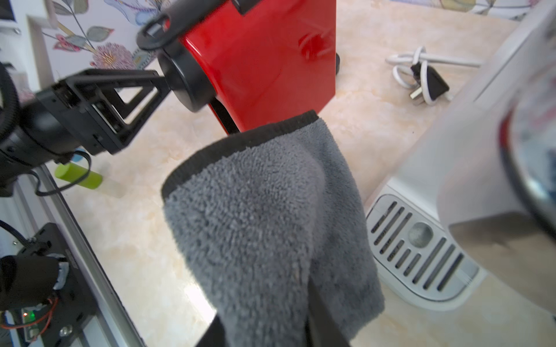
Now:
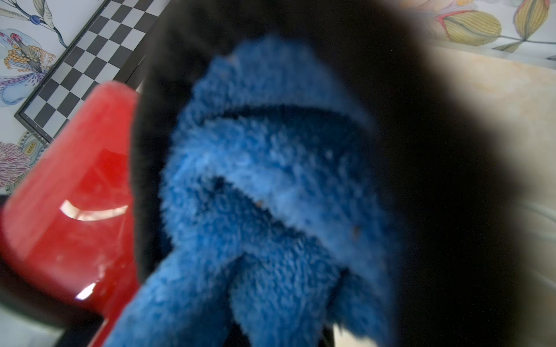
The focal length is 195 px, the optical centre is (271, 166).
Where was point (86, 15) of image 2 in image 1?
out of view
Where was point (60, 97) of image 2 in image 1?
hidden
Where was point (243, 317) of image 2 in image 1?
moved
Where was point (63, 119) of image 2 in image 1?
hidden
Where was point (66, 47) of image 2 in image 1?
out of view
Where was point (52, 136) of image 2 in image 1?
hidden
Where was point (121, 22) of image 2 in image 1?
out of view
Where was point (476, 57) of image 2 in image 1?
[461, 18]
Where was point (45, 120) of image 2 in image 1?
hidden
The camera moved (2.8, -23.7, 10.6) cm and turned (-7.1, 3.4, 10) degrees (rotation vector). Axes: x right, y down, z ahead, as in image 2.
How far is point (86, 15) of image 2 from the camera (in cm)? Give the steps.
In image 1: out of view, so can't triangulate
Depth by eye ≈ 37.0 cm
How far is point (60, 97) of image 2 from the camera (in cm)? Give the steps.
In image 1: hidden, so can't triangulate
Depth by eye ≈ 32.8 cm
